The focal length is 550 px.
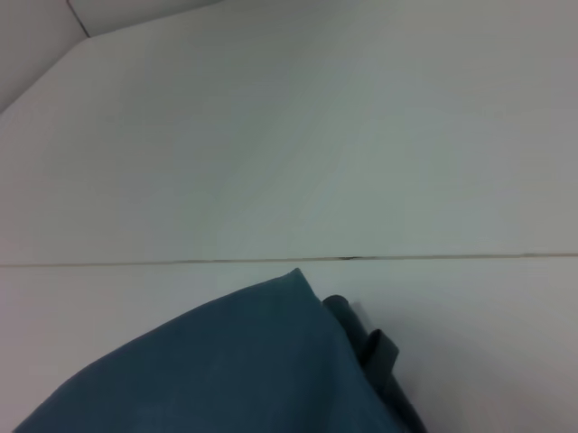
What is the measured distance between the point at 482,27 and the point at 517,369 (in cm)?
40.0

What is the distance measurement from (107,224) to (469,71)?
14.80 inches

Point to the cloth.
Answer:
(207,370)

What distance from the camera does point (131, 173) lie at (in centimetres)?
60.4

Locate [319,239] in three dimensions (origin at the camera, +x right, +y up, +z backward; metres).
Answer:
(0.019, -0.015, -0.415)

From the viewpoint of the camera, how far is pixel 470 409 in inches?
11.01

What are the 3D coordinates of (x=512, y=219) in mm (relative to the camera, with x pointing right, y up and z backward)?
(144, 0, -363)

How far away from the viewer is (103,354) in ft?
1.32

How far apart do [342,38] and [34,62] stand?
65.2 cm

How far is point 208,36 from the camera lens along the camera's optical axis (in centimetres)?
85.2

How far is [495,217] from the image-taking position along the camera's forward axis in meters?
0.37

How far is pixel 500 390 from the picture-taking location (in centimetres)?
28.2

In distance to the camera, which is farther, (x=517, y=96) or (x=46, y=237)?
(x=46, y=237)

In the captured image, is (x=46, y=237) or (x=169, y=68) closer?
(x=46, y=237)

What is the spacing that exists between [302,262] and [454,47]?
30.2 cm

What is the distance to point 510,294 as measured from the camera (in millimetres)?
322

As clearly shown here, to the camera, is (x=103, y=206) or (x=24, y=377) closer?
(x=24, y=377)

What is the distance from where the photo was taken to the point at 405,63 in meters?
0.57
